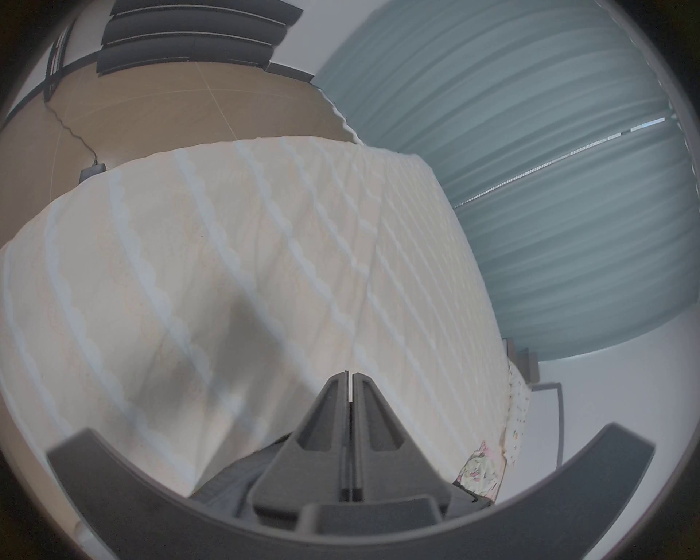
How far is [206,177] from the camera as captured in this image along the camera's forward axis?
16.0cm

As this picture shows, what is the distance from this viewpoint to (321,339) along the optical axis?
21.3 centimetres

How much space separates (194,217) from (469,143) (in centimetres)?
153.2

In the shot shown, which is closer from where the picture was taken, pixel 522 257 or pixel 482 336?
pixel 482 336

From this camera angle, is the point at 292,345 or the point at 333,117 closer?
the point at 292,345

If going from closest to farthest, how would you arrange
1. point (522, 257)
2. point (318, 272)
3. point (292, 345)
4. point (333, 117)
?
point (292, 345), point (318, 272), point (522, 257), point (333, 117)

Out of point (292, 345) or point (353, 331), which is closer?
point (292, 345)

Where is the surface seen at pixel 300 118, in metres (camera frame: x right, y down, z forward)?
(-0.344, -1.128, 1.047)

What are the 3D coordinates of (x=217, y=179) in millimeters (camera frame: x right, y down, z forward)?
(-147, -111, 169)

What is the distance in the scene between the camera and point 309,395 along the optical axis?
0.596 ft

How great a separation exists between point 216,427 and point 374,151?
628 millimetres

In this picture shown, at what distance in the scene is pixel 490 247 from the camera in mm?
1206

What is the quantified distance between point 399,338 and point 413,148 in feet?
4.83

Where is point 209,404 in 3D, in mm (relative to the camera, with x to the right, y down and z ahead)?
(-119, 106, 119)

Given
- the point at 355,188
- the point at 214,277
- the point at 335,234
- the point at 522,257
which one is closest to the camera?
the point at 214,277

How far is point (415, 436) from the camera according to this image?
0.884 ft

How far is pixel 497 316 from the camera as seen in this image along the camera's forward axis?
140.6 cm

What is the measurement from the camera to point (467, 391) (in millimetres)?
467

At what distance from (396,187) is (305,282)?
0.41 metres

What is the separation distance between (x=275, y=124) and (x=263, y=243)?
1158mm

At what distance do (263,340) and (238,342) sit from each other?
0.02 metres

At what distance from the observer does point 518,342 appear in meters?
1.39

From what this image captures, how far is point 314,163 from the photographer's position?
284mm
